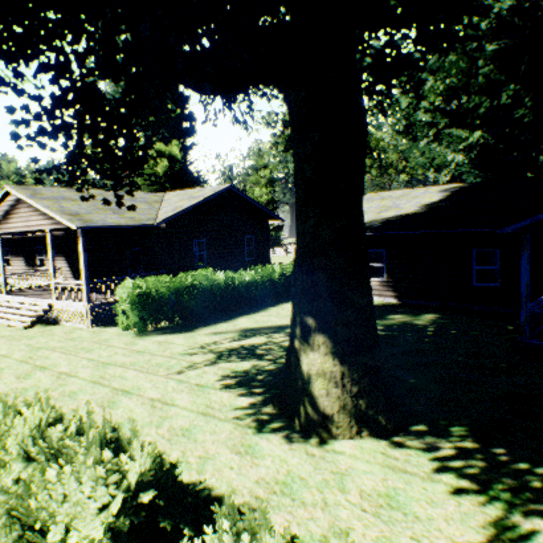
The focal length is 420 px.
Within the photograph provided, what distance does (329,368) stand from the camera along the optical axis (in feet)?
26.5

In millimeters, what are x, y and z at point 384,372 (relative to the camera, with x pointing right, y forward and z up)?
(2171, 8577, -1982)

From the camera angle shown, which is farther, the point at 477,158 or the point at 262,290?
the point at 477,158

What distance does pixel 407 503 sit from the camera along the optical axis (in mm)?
6258

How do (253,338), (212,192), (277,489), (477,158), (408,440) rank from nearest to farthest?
(277,489)
(408,440)
(253,338)
(212,192)
(477,158)

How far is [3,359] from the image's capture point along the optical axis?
1366 centimetres

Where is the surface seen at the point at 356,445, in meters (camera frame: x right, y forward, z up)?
(1.50, 7.88, -3.15)

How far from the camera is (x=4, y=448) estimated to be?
5648mm

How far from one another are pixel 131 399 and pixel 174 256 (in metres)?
12.9

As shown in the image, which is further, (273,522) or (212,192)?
(212,192)

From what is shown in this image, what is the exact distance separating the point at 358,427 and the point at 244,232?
67.6 ft

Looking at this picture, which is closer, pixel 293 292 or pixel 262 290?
pixel 293 292

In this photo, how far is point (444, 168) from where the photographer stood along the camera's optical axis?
60.4m

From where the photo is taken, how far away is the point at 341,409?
8.09 metres

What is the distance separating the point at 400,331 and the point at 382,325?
1181 mm

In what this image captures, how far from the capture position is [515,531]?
5.74 m

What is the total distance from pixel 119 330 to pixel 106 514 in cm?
1417

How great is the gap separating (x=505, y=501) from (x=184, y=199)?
21.3m

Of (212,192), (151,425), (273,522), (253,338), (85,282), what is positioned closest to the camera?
(273,522)

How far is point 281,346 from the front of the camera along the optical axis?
14.5 m

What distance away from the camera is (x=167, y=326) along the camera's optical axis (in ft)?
59.1

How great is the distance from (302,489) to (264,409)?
2.94m

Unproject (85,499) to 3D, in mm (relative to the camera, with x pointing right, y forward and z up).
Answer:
(-2109, 4616, -2581)
